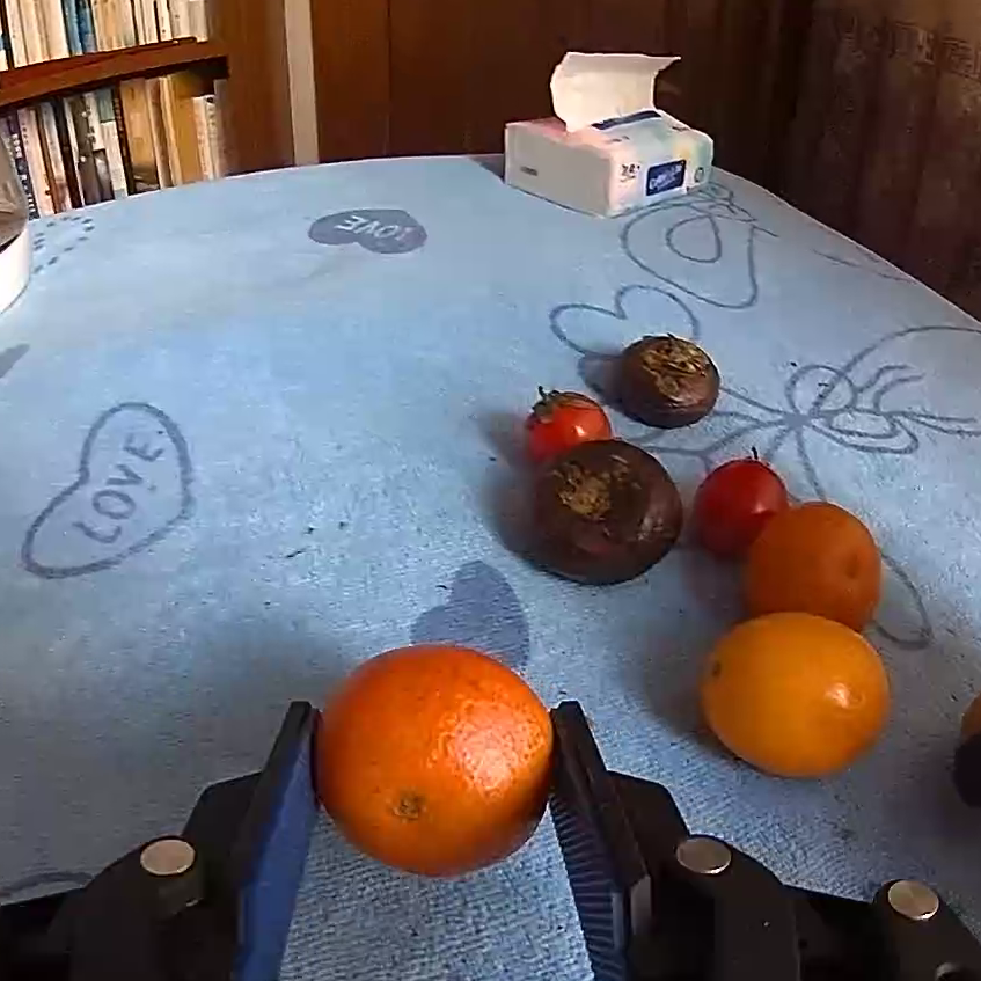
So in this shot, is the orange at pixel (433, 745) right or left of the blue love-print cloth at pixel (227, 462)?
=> right
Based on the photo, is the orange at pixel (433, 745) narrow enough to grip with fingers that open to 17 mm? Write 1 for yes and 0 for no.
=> 0
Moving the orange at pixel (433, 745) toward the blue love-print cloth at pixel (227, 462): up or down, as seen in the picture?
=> up
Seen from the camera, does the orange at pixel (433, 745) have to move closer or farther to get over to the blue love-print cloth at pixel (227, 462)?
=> farther
